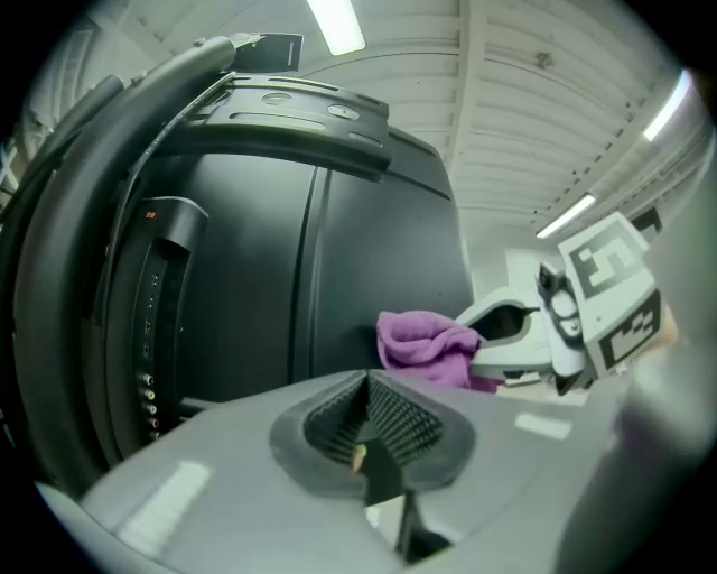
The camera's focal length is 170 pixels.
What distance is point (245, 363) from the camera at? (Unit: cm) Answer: 12.4 centimetres
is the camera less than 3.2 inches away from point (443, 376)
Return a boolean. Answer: false
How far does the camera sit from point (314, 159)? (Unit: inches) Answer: 4.5 inches
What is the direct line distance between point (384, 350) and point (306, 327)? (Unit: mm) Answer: 75 millimetres
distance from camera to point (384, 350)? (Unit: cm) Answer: 14.5 centimetres
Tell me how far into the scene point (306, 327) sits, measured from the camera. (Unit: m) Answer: 0.150 metres
